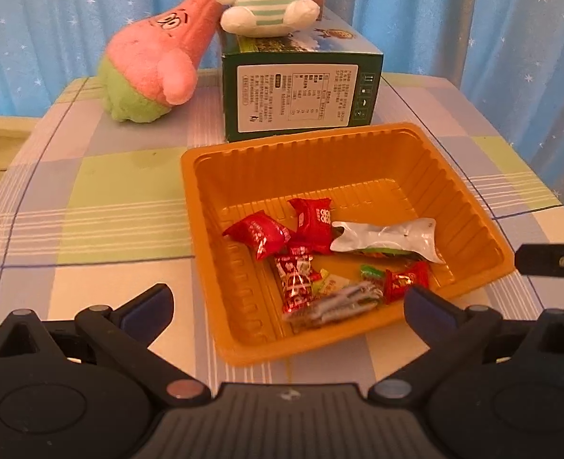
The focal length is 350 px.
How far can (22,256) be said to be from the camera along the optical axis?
31.4 centimetres

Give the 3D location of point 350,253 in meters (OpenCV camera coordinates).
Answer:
(0.068, 0.024, 0.348)

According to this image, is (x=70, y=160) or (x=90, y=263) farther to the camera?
(x=70, y=160)

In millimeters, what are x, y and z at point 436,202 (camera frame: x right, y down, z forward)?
(169, -28, 361)

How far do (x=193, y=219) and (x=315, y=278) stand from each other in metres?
0.120

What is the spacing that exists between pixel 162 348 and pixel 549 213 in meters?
0.522

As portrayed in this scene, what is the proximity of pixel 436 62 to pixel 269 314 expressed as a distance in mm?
668

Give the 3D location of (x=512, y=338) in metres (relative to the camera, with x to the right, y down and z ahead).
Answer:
(0.062, 0.031, 0.078)

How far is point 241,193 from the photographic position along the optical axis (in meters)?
0.372

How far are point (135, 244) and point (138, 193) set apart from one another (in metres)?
0.073

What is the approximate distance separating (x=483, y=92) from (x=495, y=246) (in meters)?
0.662

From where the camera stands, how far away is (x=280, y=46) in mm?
380

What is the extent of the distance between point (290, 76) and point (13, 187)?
0.396 m

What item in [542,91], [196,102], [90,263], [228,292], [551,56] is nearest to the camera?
[228,292]

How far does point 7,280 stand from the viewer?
292 mm

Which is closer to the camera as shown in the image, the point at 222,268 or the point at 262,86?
the point at 222,268

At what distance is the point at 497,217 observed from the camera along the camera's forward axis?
39.8 centimetres

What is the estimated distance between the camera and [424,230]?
335 mm

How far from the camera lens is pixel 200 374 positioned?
268 millimetres

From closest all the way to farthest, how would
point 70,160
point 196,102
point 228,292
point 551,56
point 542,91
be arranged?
point 228,292
point 70,160
point 196,102
point 551,56
point 542,91

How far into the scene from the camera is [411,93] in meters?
0.593

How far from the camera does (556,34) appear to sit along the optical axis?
0.525 meters

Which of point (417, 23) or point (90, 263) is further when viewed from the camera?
point (417, 23)
